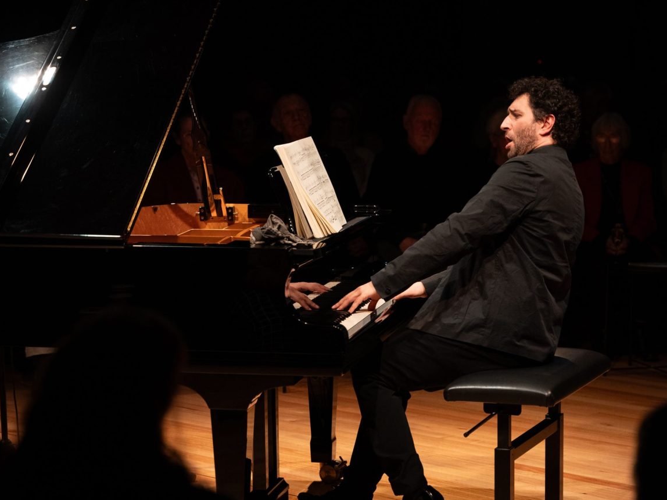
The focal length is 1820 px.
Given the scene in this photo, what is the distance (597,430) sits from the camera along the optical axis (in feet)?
25.7

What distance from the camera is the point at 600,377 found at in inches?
371

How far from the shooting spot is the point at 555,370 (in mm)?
5144

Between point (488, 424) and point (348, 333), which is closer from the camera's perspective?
point (348, 333)

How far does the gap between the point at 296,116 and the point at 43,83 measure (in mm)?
3764

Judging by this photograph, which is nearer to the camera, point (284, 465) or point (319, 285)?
point (319, 285)

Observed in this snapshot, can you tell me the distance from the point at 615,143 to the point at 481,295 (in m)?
5.11

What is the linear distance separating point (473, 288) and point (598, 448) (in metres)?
2.32

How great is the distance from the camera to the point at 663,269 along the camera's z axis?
30.3 ft

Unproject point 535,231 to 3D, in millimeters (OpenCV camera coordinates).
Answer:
(571, -52, 5140)

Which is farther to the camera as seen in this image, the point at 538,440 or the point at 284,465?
the point at 284,465

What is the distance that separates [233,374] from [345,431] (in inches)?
128

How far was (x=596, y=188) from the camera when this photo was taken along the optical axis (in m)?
10.0

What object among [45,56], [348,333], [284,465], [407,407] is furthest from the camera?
[407,407]

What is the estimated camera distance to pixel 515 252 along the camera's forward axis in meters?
5.16

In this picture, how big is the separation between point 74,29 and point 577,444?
290 centimetres

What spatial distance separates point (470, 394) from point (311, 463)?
7.88 ft

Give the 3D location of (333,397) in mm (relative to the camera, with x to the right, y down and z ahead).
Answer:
(-1, 506, 6250)

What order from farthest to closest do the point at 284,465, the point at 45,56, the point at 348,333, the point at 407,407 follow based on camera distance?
the point at 407,407, the point at 284,465, the point at 45,56, the point at 348,333

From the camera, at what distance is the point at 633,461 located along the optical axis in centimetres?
188

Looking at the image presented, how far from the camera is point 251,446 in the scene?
784 centimetres

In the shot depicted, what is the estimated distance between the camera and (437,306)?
17.5ft

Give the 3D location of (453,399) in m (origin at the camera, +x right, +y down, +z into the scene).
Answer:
(0.33, 0.41, 4.98)
